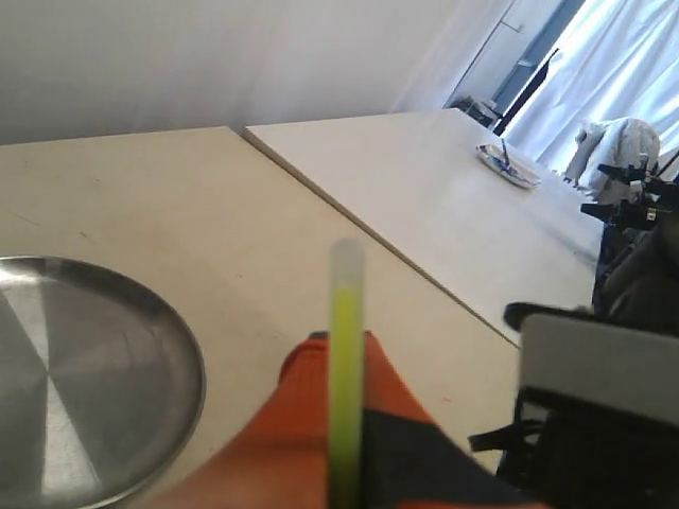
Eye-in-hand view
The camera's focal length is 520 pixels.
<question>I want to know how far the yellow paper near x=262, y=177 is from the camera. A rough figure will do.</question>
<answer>There isn't a yellow paper in this view.</answer>
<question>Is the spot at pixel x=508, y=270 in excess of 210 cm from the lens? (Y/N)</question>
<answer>N</answer>
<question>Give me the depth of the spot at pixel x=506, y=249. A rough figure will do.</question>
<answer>~110 cm</answer>
